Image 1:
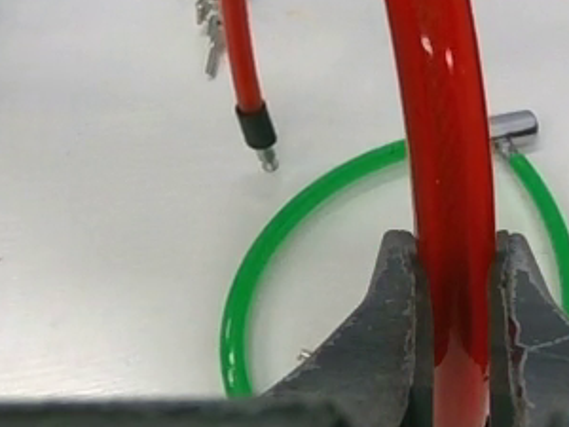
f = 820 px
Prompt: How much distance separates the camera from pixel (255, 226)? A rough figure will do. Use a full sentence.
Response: The z-distance from the camera to pixel (255, 226) is 477 millimeters.

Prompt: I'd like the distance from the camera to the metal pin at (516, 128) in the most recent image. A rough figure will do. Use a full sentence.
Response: The range from the camera to the metal pin at (516, 128) in the most recent image is 499 millimeters.

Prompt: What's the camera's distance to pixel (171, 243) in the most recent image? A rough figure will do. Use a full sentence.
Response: The camera is separated from pixel (171, 243) in the most recent image by 471 millimeters.

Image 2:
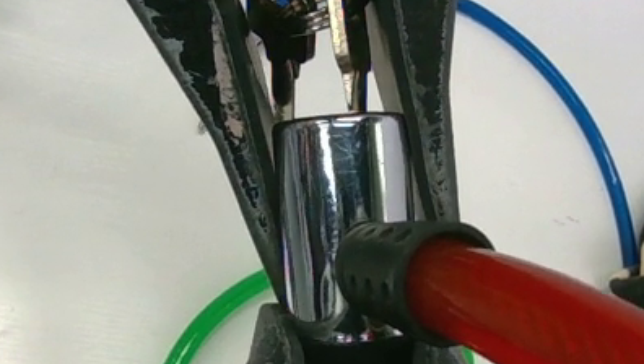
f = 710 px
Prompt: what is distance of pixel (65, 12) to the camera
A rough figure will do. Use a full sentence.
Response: Looking through the camera, pixel (65, 12) is about 471 millimeters away.

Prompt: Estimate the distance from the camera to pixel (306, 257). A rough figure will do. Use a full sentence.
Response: Measured from the camera, pixel (306, 257) is 122 millimeters away.

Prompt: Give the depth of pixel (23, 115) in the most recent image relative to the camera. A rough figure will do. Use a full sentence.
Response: Relative to the camera, pixel (23, 115) in the most recent image sits at a depth of 430 millimeters.

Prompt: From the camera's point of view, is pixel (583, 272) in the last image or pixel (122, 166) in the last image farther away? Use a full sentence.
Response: Given pixel (122, 166) in the last image and pixel (583, 272) in the last image, the farther one from the lens is pixel (583, 272) in the last image.

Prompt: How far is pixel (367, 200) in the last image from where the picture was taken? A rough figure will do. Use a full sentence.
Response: The estimated depth of pixel (367, 200) in the last image from the camera is 118 millimeters.

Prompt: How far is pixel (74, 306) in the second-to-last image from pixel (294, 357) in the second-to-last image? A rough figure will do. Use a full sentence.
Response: The distance of pixel (74, 306) in the second-to-last image from pixel (294, 357) in the second-to-last image is about 113 millimeters.

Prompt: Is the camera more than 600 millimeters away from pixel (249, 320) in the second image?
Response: No

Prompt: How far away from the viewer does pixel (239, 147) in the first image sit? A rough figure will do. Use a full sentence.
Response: The distance between the camera and pixel (239, 147) in the first image comes out to 502 millimeters.

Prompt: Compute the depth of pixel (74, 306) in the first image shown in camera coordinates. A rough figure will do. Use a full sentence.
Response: Pixel (74, 306) in the first image shown has a depth from the camera of 453 millimeters.

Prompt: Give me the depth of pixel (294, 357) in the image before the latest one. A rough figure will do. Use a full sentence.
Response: Pixel (294, 357) in the image before the latest one is at a depth of 442 millimeters.

